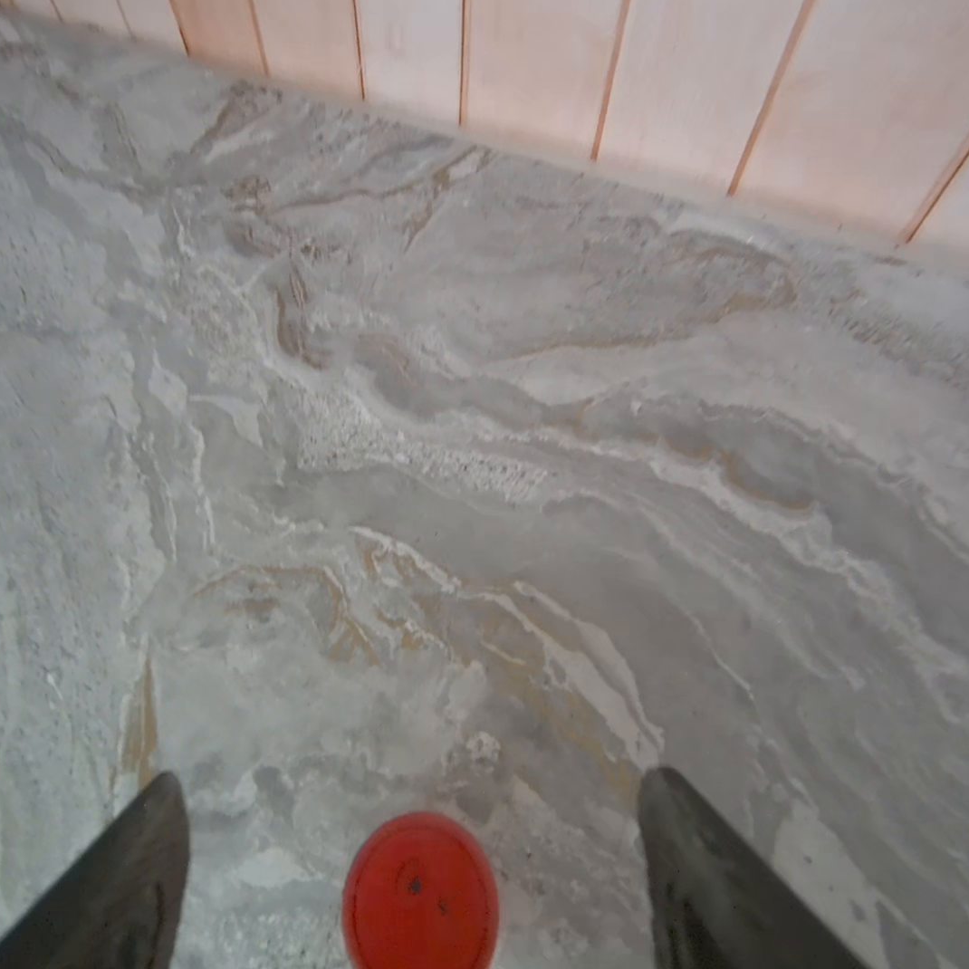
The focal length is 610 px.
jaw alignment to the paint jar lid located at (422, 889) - Left: 0.0 in, then down: 1.8 in
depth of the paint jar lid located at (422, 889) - 5.1 in
